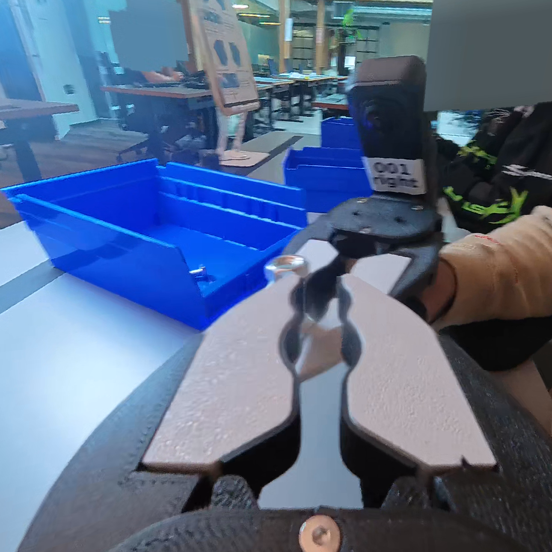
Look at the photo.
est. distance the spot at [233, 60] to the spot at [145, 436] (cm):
125
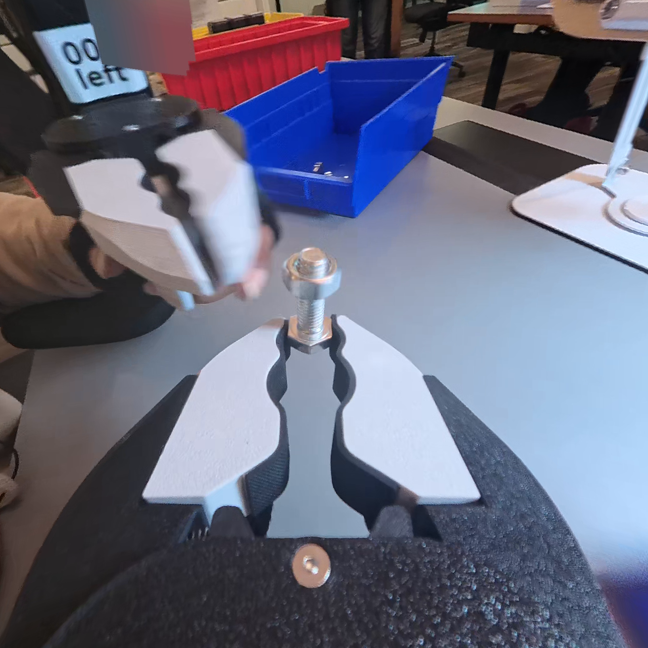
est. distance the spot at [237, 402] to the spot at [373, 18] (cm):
368
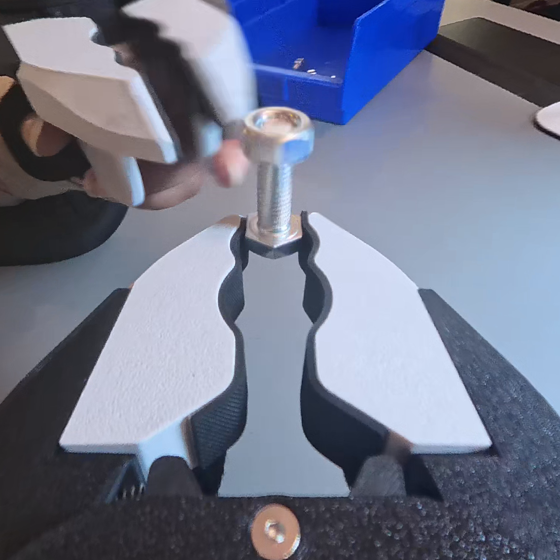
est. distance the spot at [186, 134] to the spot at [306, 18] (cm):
57
